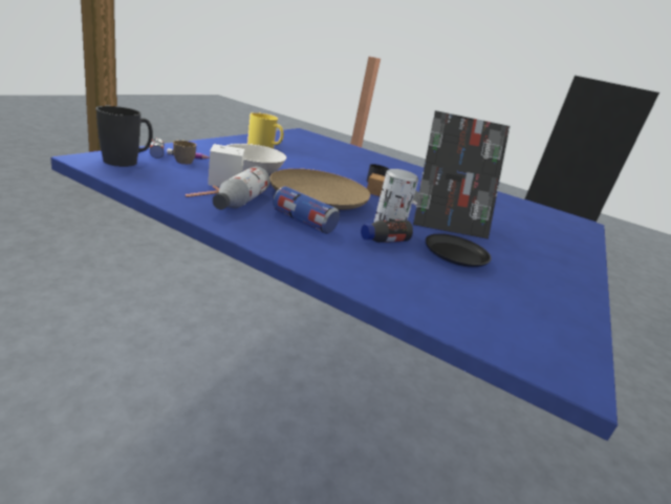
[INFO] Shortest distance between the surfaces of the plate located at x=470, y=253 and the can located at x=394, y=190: 2.1 inches
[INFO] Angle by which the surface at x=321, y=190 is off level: 2 deg
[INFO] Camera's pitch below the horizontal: 26 deg
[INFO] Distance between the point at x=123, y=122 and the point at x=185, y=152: 6.0 inches
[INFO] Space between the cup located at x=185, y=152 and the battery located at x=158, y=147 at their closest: 0.9 inches
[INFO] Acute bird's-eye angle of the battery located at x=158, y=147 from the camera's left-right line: 72 deg
